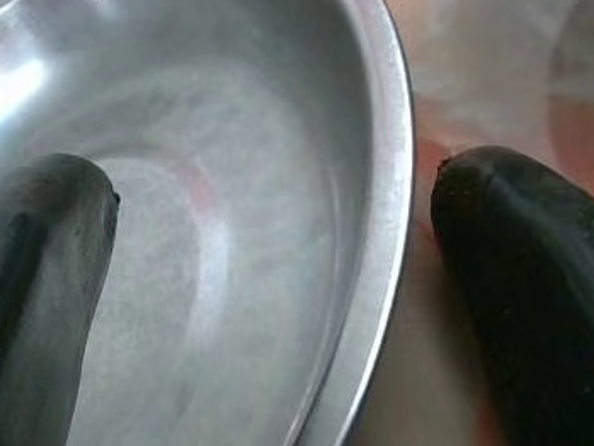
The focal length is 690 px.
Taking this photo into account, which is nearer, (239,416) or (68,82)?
(239,416)

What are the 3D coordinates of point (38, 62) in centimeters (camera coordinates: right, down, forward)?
(-7.5, -4.7, 19.6)

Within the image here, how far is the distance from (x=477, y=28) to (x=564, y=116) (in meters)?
0.030

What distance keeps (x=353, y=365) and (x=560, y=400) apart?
0.021 meters

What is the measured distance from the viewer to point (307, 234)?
0.416ft

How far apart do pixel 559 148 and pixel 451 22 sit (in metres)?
0.040

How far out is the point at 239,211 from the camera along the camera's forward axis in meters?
0.142

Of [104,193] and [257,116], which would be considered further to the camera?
[257,116]

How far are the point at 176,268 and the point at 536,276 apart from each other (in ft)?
0.276

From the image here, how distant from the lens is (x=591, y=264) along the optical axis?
0.226 ft

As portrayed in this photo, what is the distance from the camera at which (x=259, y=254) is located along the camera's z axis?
13.4cm

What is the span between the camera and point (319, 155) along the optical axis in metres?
0.132

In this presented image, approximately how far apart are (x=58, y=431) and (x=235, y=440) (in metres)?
0.044

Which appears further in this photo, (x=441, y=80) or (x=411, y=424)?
(x=441, y=80)

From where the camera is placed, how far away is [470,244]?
0.092 metres

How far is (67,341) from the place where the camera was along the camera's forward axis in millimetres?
77

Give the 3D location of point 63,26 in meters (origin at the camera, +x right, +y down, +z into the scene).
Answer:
(-0.066, -0.055, 0.191)

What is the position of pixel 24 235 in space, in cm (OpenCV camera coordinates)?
(-2.7, 0.1, 6.7)

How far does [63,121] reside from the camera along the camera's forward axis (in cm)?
18.9

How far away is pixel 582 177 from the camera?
0.355ft

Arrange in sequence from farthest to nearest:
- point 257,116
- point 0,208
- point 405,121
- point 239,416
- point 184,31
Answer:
1. point 184,31
2. point 257,116
3. point 239,416
4. point 405,121
5. point 0,208

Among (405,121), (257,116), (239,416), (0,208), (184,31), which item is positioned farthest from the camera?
(184,31)

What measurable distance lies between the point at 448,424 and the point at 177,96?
0.109 m
